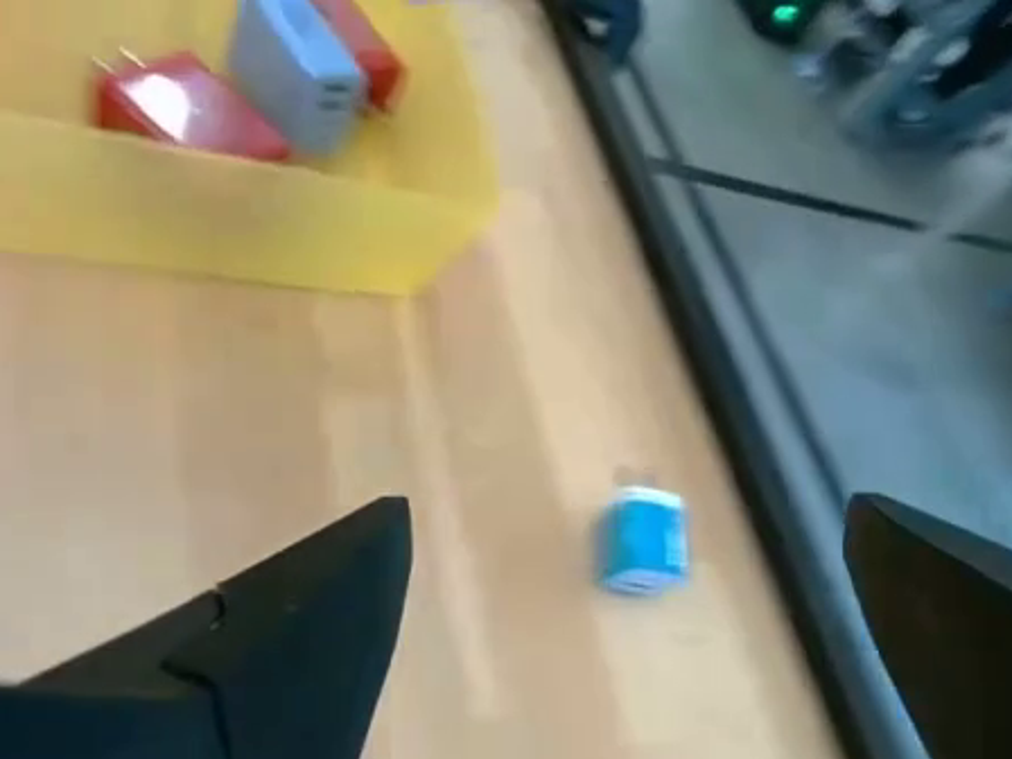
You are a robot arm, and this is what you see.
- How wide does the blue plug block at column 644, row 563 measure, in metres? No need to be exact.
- about 0.03 metres
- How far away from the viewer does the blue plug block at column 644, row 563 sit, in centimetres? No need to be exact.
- about 28 centimetres
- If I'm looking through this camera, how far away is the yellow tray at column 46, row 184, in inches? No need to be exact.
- about 9 inches
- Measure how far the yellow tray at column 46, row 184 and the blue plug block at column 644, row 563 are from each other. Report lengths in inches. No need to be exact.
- about 9 inches
